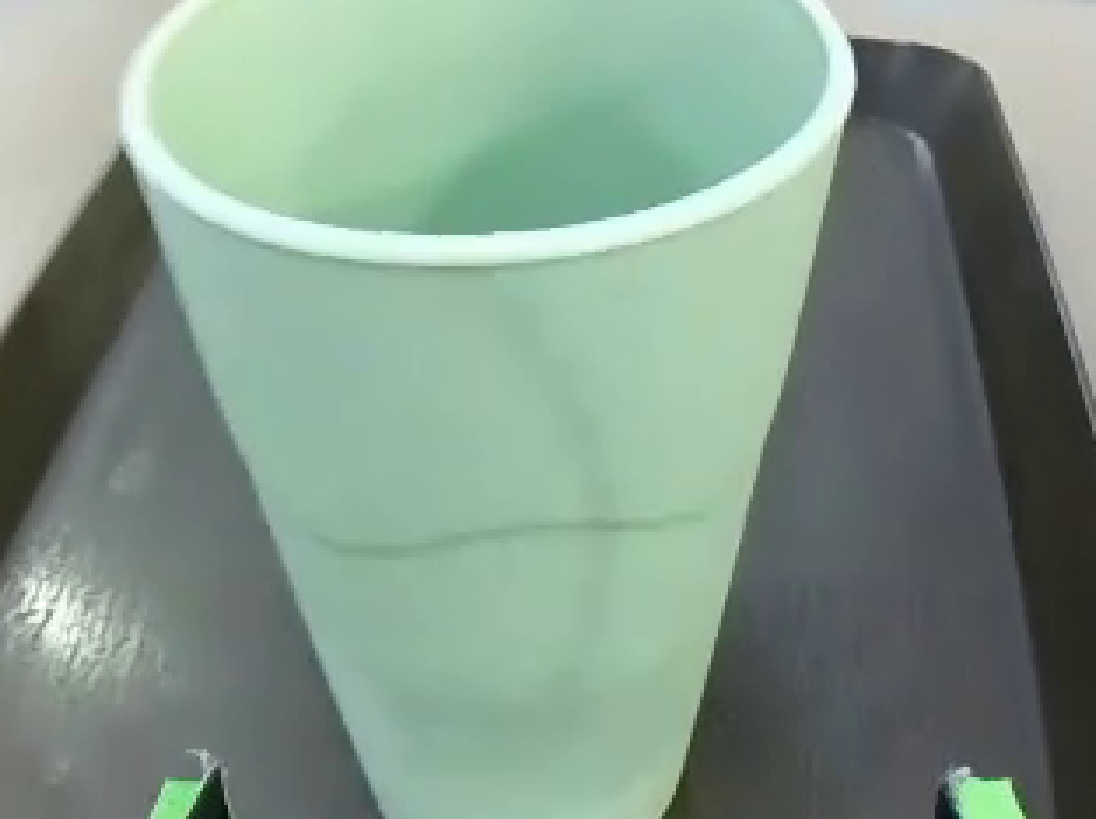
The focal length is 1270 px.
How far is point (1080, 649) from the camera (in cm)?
25.6
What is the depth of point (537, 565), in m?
0.15
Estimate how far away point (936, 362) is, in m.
0.33
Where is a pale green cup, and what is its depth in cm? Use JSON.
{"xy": [484, 169], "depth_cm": 19.2}
